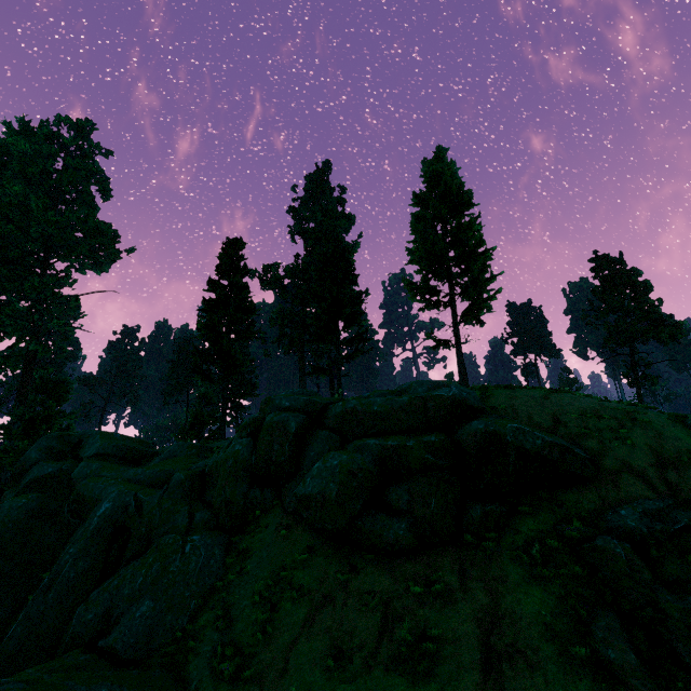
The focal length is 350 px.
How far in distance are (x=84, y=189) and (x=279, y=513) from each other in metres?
62.4

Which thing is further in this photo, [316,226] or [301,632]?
[316,226]

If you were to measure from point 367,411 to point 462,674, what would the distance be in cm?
717

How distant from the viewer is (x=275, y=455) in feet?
41.2

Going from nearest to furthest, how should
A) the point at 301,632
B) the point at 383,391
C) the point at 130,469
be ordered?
the point at 301,632
the point at 383,391
the point at 130,469

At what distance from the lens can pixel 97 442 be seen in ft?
66.3

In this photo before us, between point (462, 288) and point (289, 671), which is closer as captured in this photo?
point (289, 671)

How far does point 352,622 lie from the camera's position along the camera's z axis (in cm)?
795

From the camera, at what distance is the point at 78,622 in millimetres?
10766

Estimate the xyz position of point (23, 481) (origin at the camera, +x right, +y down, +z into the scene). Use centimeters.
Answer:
(-1686, 709, 1808)

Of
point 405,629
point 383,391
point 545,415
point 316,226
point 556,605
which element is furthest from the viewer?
point 316,226

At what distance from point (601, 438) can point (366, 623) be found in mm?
8048

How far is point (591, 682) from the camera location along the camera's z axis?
584cm

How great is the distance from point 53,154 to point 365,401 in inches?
2861

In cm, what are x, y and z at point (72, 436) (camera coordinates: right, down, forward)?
(-1646, 551, 2086)

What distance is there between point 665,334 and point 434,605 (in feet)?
144

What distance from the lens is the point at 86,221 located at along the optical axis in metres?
43.1

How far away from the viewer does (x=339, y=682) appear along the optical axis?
7.08 metres

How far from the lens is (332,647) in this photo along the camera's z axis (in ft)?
25.2

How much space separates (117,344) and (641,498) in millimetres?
81546

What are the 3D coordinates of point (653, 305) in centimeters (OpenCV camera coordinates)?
(3390, -445, 3800)

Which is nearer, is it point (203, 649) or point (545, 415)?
point (203, 649)

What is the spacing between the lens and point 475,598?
7355mm
